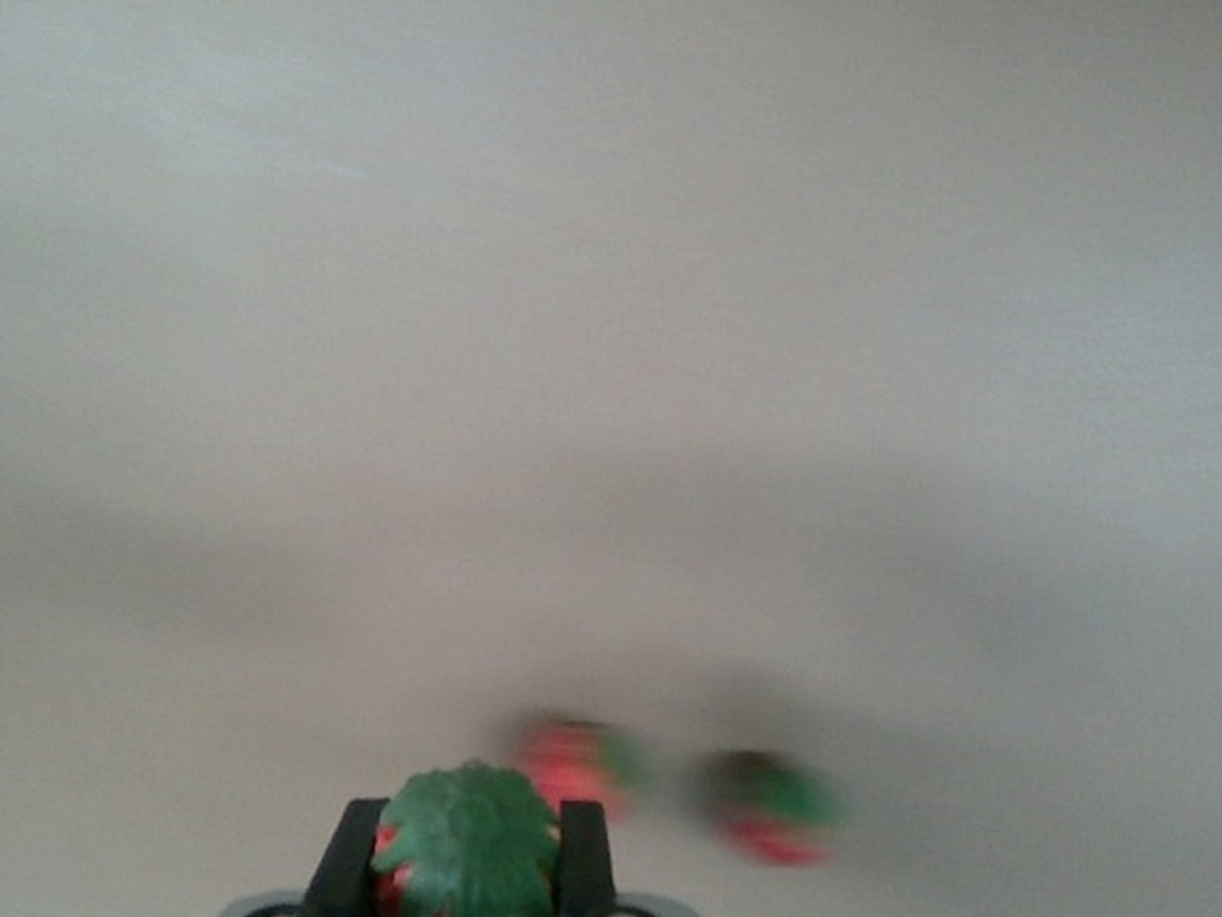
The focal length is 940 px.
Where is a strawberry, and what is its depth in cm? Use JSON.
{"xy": [468, 835], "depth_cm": 13.4}
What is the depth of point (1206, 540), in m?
0.28
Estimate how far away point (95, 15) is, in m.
0.26
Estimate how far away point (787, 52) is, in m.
0.25
